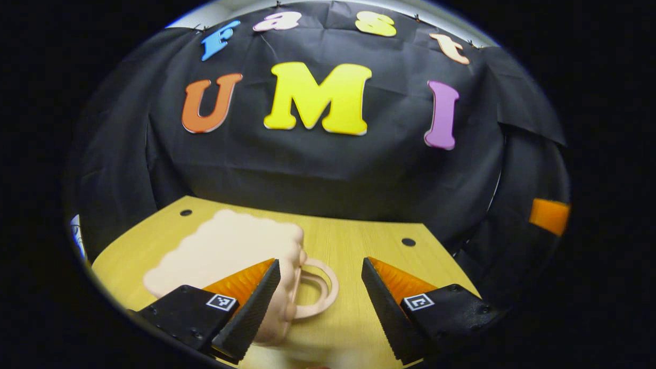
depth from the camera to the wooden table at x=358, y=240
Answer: The wooden table at x=358, y=240 lies at roughly 47.9 centimetres from the camera.
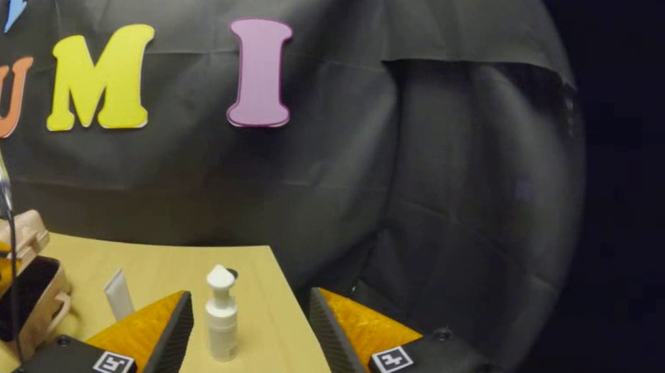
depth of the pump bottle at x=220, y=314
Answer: The pump bottle at x=220, y=314 lies at roughly 34.0 centimetres from the camera.
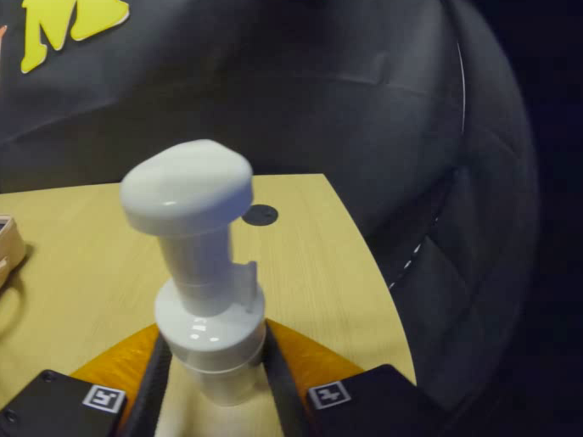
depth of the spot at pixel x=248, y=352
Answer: The spot at pixel x=248, y=352 lies at roughly 10.5 centimetres from the camera.
